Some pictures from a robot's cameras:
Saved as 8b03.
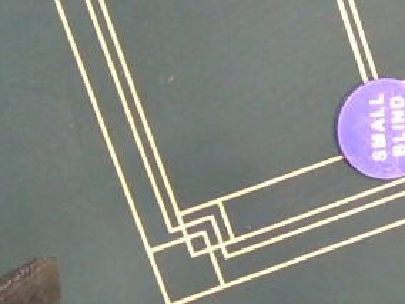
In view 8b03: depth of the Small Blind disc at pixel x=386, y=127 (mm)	280
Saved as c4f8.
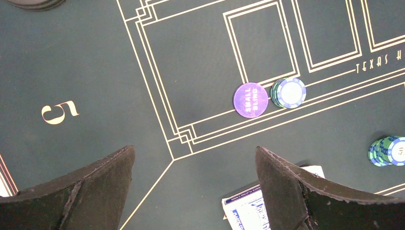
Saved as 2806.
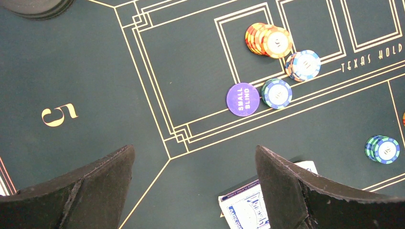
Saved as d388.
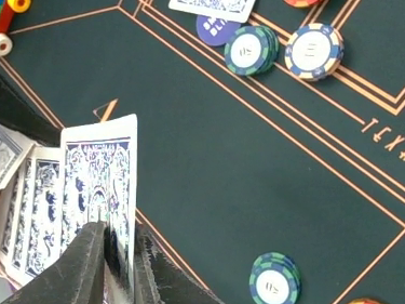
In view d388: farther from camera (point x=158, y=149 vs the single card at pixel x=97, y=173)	point x=158, y=149
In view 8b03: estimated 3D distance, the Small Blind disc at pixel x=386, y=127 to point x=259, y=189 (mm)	66
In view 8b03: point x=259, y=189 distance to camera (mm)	288
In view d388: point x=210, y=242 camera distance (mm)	424
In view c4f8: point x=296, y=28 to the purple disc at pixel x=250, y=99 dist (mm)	112
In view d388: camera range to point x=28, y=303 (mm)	79
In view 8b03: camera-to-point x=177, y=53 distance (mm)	287
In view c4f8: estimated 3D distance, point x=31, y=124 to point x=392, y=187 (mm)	523
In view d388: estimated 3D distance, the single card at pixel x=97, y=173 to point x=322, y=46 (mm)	256
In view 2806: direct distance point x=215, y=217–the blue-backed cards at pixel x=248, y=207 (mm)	54
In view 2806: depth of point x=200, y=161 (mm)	293
